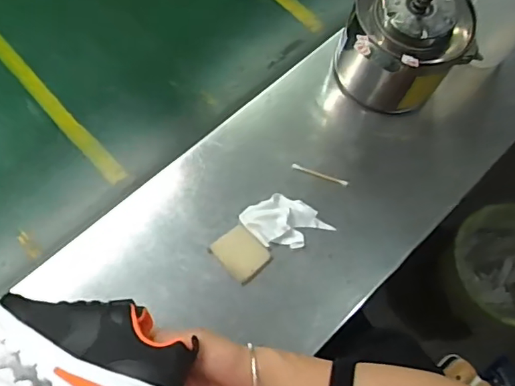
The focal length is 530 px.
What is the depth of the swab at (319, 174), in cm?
63.7
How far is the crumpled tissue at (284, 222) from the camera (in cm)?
60.2
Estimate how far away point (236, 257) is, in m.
0.584
